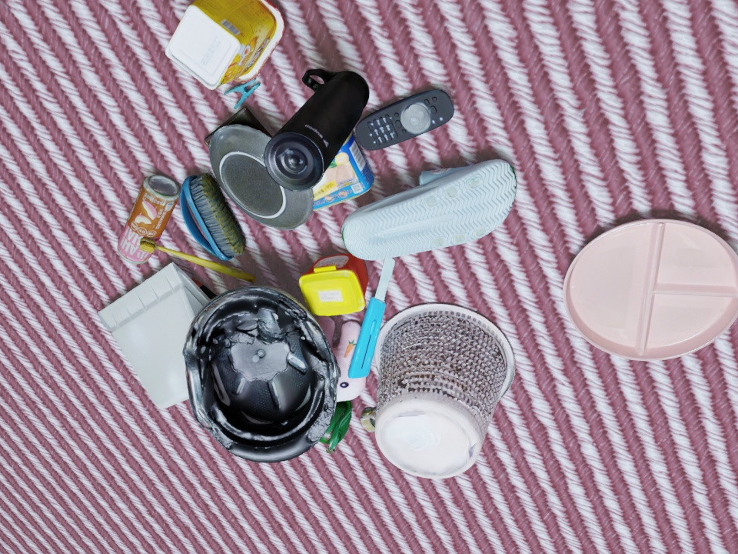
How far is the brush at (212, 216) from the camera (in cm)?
107.5
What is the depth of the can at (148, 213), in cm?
110.4
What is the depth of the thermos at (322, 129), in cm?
84.3
